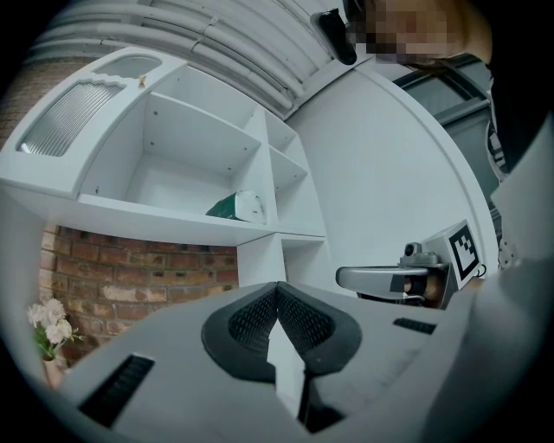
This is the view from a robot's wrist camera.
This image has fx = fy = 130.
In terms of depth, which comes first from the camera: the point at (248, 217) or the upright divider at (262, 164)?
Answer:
The nearer one is the point at (248, 217).
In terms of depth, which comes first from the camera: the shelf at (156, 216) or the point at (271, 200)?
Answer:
The nearer one is the shelf at (156, 216).
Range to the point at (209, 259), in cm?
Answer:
Roughly 46.7 centimeters from the viewpoint.
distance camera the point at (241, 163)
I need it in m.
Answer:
I'd estimate 0.492 meters.
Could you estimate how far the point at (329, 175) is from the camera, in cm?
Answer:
Depth: 87.3 centimeters.
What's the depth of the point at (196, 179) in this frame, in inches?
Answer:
Approximately 17.8 inches.
